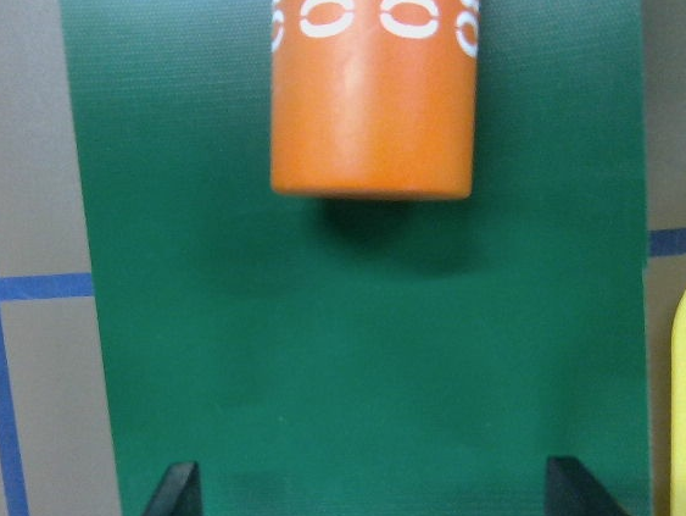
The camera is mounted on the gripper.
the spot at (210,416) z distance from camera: 158 mm.
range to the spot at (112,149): 154 mm.
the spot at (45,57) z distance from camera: 226 mm.
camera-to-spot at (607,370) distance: 149 mm.
